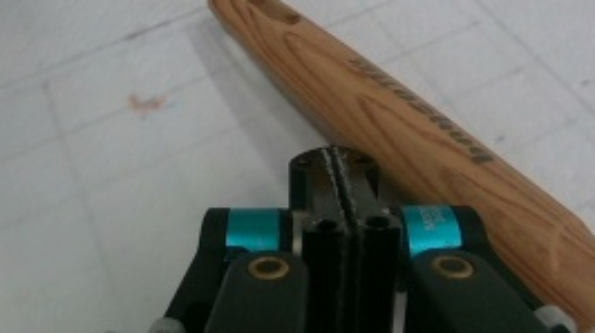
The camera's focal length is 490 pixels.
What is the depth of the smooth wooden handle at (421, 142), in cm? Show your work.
True span ≈ 1.6 cm
Edge pixels: (392, 181), (444, 114)
Span in pixels = √((444 - 392)² + (181 - 114)²) = 85 px
Depth = focal length × true span / span in pixels = 490 × 1.6 / 85 = 9.2 cm
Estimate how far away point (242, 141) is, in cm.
12.5
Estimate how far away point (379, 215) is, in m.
0.073
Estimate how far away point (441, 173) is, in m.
0.084
